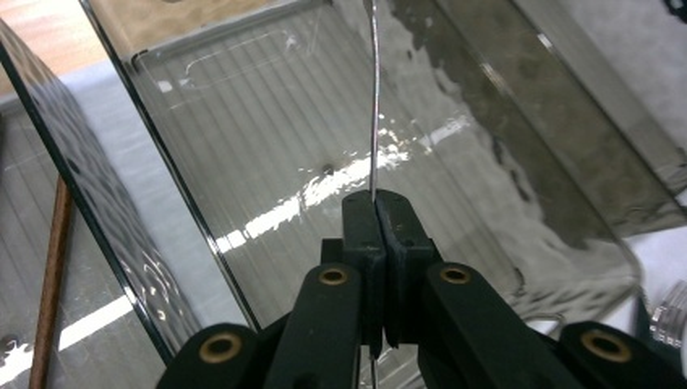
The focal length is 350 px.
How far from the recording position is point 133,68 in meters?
0.22

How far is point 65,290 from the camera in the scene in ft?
0.58

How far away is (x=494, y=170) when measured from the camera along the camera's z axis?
0.666ft

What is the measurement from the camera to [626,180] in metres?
0.18

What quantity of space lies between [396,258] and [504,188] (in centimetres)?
15.1

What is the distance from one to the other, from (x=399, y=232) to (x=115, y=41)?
0.698ft

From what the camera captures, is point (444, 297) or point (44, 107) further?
point (44, 107)

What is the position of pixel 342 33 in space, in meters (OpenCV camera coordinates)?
(-0.001, -0.119, 0.258)

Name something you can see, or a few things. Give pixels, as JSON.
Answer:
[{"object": "spoon handle", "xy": [376, 96]}]

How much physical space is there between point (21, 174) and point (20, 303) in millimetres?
70

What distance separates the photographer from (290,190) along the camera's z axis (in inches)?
8.51

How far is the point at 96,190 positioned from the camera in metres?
0.14

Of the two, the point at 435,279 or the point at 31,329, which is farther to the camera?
the point at 31,329

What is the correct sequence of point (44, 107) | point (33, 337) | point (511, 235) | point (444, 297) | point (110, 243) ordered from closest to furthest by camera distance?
point (444, 297) → point (110, 243) → point (44, 107) → point (33, 337) → point (511, 235)

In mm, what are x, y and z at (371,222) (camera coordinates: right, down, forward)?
(7, 7, 90)

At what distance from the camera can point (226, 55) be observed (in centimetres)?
23.7

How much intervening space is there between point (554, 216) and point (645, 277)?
0.13 meters

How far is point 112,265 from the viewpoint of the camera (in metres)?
0.12
